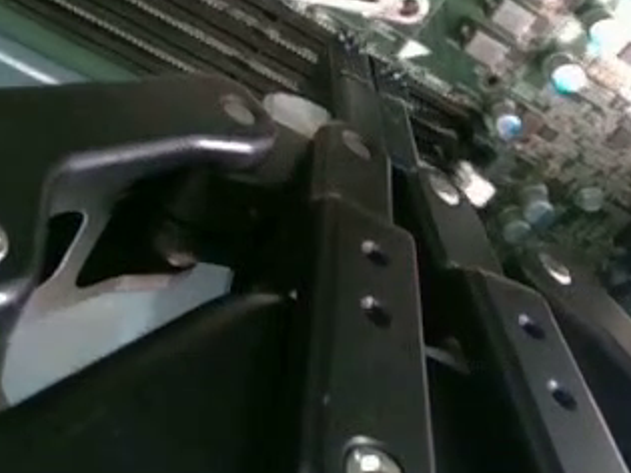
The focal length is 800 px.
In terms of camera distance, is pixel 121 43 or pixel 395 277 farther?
pixel 121 43

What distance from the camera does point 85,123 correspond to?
92 millimetres

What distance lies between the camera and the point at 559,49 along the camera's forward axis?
0.683ft

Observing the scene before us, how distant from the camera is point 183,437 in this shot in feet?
0.226

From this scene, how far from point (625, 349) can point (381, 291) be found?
0.039m

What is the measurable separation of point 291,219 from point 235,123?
0.015 metres

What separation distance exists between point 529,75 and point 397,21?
1.58 inches

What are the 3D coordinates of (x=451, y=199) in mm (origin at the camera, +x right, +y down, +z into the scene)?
(21, -6, 123)

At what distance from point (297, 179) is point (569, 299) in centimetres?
4.1

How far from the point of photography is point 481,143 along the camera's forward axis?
8.36 inches

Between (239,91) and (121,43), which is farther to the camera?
(121,43)

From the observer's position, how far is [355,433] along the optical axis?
0.223 feet

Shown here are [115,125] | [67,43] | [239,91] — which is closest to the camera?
[115,125]

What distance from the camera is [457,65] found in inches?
8.31

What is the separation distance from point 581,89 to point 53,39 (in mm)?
143

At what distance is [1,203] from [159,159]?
2.5cm

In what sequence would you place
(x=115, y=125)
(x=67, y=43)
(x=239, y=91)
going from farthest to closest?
1. (x=67, y=43)
2. (x=239, y=91)
3. (x=115, y=125)

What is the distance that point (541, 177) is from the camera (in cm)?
23.5

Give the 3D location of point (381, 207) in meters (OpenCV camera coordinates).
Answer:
(0.009, -0.004, 0.106)

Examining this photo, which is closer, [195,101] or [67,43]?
[195,101]

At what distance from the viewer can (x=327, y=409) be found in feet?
0.225

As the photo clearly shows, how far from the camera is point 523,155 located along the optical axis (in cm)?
23.0

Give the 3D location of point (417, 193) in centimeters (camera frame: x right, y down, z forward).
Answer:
(1.5, -0.7, 11.9)
